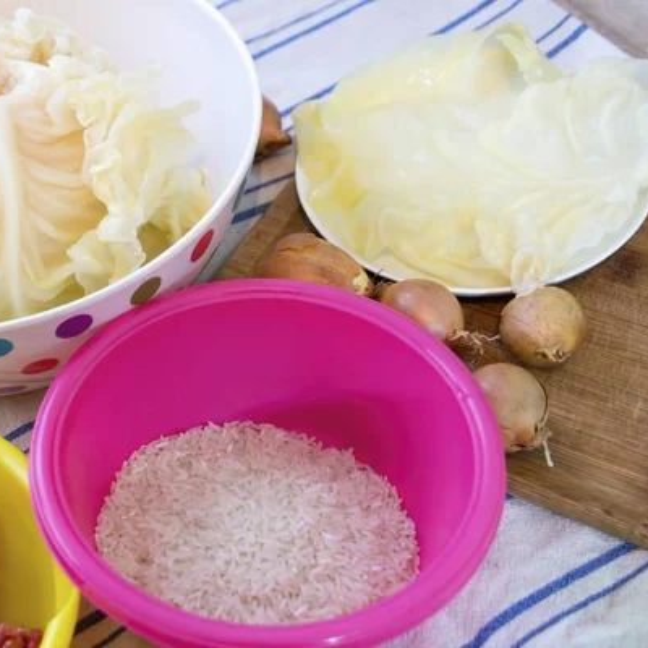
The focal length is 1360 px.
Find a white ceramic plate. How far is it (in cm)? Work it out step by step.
Location: (490, 290)
Edges: (308, 219), (622, 245)
Span in the image = sqrt((622 - 308)**2 + (245 - 219)**2) = 315 px
Real span ~ 18.5 cm
Depth = focal length * real span / span in the image = 1360 * 18.5 / 315 = 79.9 cm
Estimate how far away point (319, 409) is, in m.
0.726
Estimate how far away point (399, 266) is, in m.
0.803
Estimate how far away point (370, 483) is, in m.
0.705
